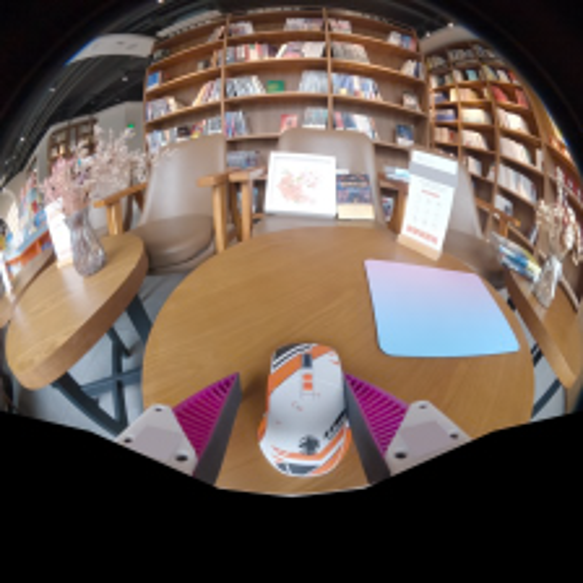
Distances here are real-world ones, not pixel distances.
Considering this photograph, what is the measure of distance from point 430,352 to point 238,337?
0.729 feet

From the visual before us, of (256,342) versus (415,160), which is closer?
(256,342)

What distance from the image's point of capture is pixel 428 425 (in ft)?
0.251

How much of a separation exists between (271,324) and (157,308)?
109.1cm

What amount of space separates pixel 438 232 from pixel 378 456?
0.453 metres

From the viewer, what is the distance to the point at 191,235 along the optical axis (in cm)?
73.8

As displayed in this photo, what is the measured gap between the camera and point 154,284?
1.262m

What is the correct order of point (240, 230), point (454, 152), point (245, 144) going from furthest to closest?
point (454, 152) → point (245, 144) → point (240, 230)

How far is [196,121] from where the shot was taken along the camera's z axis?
152.1 centimetres

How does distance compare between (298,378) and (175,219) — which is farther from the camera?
(175,219)

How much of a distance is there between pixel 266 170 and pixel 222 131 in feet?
3.451

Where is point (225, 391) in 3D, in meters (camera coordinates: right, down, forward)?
(-0.042, 0.064, 0.130)

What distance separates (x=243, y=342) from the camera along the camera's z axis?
0.241 meters

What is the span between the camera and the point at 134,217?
123.1 centimetres

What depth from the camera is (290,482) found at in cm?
12.4

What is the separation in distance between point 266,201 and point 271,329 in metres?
0.728

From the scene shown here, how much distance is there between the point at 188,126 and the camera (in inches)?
59.23

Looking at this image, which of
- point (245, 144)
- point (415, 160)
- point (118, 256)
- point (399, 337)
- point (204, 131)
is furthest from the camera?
point (245, 144)

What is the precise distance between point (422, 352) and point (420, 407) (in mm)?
150

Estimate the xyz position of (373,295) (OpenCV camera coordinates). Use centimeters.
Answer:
(11.4, 0.7, 30.4)

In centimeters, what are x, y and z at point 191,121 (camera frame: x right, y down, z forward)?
(-94.2, -158.9, 151.3)

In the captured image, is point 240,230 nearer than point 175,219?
No

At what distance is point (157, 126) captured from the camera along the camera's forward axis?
4.786ft
